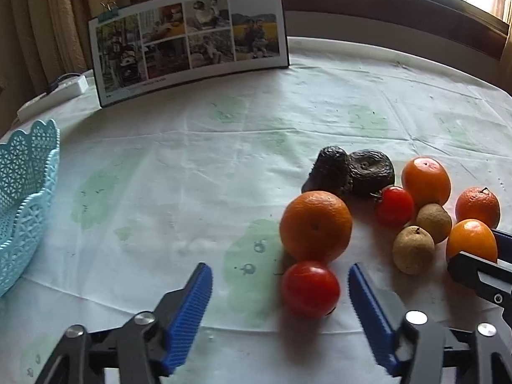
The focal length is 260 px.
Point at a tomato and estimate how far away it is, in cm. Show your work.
Location: (310, 289)
Edges: (280, 290), (340, 290)
Span in pixels = 340 - 280 = 60 px
Physical span ≈ 2.8 cm
Distance = focal length * physical span / span in pixels = 260 * 2.8 / 60 = 12.1 cm
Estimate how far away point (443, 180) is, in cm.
15.7
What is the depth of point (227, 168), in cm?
19.8
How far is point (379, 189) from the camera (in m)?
0.17
